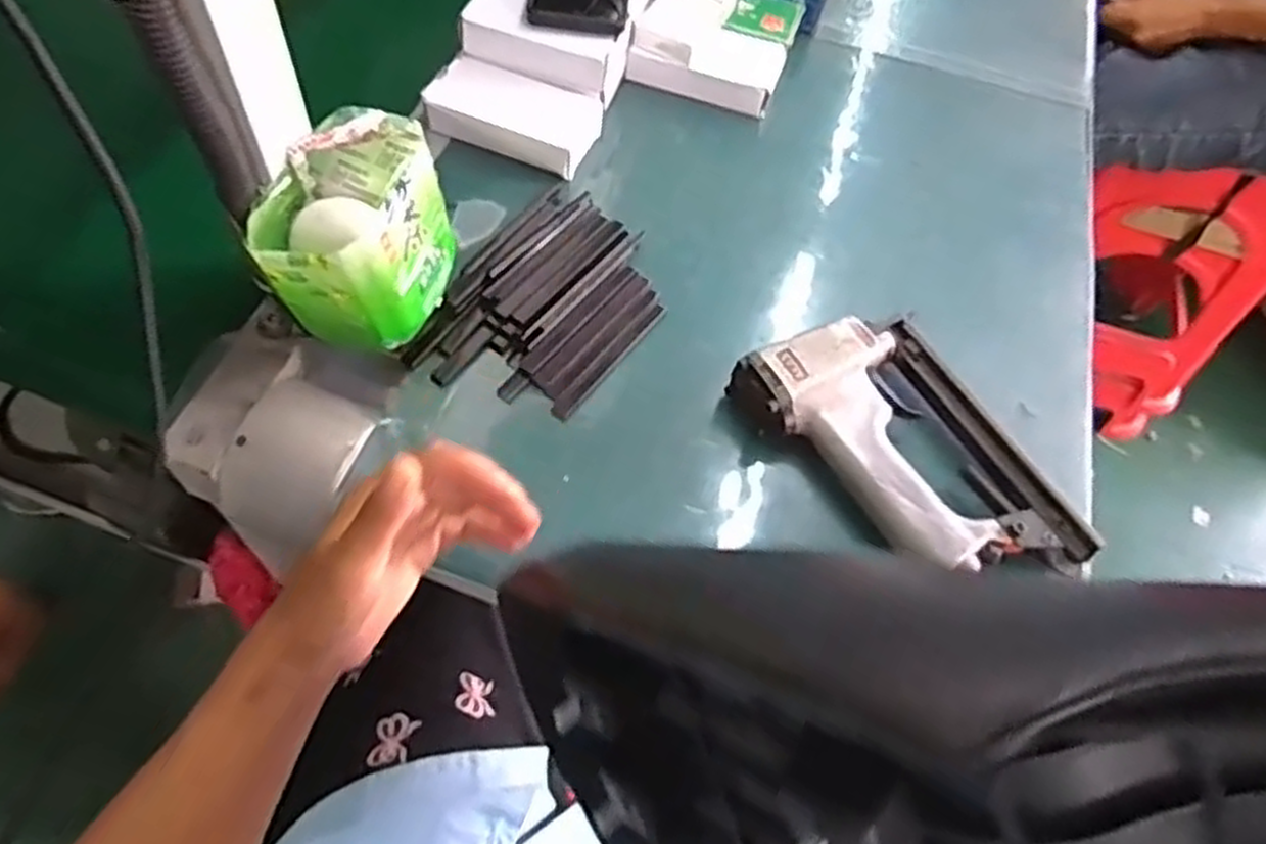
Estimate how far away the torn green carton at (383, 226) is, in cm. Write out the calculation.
Edges: (355, 106), (355, 350)
Actual size: about 14.0 cm
Size in the image = 350 - 106 = 244 px
Focal length: about 810 px
Distance from the camera = focal length * actual size / size in the image = 810 * 14.0 / 244 = 46.5 cm
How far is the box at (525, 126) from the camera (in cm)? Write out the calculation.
Edges: (427, 86), (594, 143)
Actual size: about 13.7 cm
Size in the image = sqrt((594 - 427)^2 + (143 - 86)^2) = 176 px
Distance from the camera = focal length * actual size / size in the image = 810 * 13.7 / 176 = 63.1 cm
